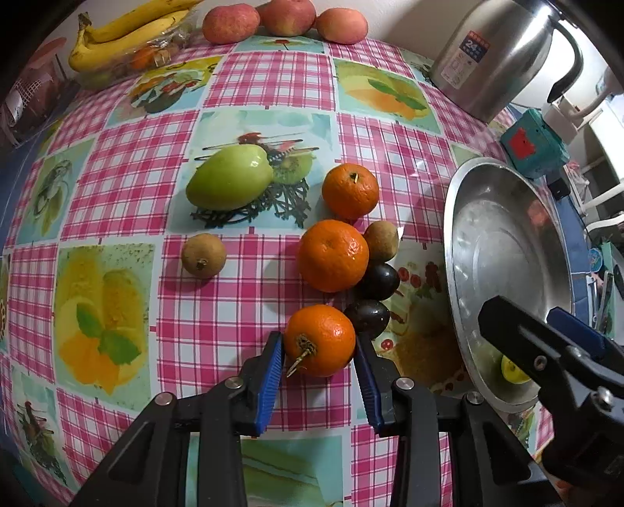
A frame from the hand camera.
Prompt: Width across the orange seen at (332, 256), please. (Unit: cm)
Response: 3.7 cm.

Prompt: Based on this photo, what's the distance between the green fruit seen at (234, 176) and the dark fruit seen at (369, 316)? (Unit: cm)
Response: 10.7 cm.

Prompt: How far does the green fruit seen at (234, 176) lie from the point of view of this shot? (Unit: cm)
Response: 12.0 cm.

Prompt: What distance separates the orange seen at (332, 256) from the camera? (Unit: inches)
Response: 4.7 in.

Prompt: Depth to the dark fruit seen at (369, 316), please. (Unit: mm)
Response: 125 mm.

